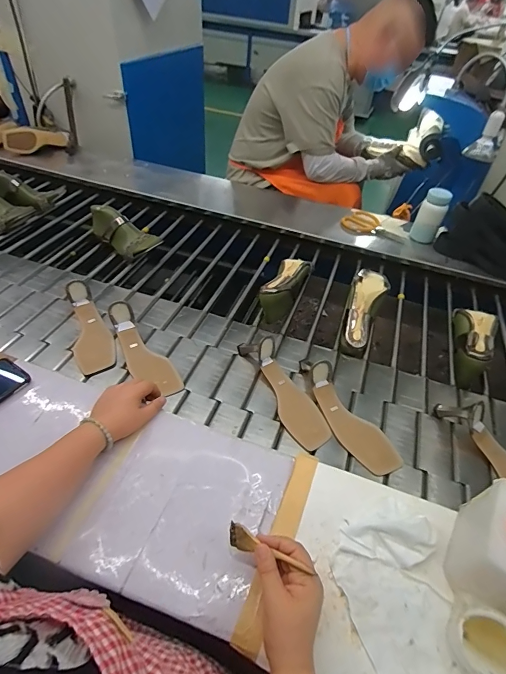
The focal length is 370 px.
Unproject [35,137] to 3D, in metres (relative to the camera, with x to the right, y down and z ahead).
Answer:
(-0.737, -0.676, 1.272)

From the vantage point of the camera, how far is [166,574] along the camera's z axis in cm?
47.3

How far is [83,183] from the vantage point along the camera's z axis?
1.246 m

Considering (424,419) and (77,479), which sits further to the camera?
(424,419)

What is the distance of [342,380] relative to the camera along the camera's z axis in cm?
77.0

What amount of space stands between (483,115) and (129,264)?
1096 millimetres

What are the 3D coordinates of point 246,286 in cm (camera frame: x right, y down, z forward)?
(-1.7, -13.5, 100.2)

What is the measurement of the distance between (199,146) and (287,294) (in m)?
1.408

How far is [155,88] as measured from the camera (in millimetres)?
1501

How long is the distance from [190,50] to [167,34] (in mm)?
185

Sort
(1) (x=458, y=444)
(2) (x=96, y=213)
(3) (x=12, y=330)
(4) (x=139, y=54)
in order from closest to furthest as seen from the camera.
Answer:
(1) (x=458, y=444) < (3) (x=12, y=330) < (2) (x=96, y=213) < (4) (x=139, y=54)

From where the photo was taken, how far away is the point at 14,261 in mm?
957

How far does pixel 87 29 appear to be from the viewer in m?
1.284

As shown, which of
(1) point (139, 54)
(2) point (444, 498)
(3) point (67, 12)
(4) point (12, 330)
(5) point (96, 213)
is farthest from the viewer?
(1) point (139, 54)

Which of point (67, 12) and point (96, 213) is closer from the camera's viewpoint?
point (96, 213)

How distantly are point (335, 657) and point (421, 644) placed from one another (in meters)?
0.101

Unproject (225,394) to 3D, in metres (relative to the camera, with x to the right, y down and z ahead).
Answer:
(-0.053, 0.111, 0.720)

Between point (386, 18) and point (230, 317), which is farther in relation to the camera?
point (386, 18)

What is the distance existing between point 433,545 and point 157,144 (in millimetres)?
1747

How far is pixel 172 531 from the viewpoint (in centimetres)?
50.3

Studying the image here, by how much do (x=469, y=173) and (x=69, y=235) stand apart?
121.1cm

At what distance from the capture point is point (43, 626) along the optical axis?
28.4 cm

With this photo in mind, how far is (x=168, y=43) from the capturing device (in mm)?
1464
